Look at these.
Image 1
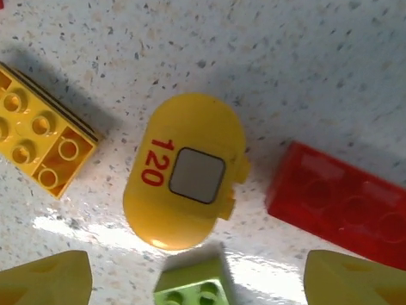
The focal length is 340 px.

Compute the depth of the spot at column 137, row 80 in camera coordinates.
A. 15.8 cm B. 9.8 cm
A
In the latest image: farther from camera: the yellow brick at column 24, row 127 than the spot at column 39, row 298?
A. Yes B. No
A
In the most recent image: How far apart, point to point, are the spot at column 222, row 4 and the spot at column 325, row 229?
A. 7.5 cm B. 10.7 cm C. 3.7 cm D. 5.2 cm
B
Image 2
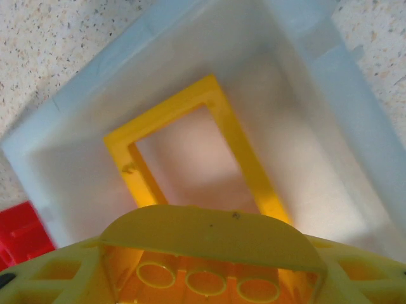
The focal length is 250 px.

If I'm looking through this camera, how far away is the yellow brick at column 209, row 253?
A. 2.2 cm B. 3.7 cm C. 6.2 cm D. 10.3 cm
C
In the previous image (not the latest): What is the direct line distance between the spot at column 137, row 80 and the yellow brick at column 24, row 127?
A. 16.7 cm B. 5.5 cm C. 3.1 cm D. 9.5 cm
B
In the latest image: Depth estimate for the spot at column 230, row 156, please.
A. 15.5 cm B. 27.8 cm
A
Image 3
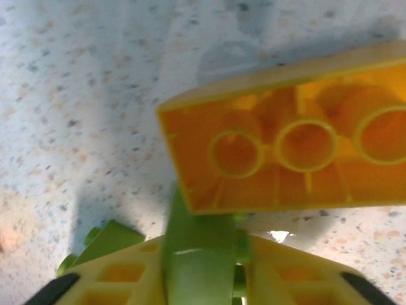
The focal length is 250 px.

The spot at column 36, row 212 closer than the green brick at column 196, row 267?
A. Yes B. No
B
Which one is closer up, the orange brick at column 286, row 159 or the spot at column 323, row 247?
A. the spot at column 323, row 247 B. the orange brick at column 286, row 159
B
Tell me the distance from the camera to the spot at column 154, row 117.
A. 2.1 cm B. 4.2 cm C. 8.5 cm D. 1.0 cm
C
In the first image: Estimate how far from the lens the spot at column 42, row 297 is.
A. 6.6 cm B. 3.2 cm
A
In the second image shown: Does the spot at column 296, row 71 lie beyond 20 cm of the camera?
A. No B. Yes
A
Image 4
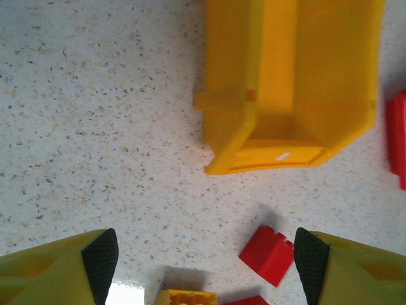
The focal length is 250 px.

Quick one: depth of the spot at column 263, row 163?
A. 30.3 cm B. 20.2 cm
B
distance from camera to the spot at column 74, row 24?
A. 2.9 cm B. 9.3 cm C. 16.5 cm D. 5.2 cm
C
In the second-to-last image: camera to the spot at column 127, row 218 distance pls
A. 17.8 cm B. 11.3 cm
B
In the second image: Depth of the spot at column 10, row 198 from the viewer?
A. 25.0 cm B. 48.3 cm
A
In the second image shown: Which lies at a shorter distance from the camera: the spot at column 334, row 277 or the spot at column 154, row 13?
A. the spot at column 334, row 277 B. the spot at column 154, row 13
A
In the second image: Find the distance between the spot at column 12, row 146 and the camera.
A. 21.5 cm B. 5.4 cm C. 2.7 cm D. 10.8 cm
D
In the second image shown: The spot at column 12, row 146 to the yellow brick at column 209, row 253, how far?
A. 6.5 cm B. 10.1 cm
B
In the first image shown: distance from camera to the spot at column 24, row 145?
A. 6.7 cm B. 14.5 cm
B
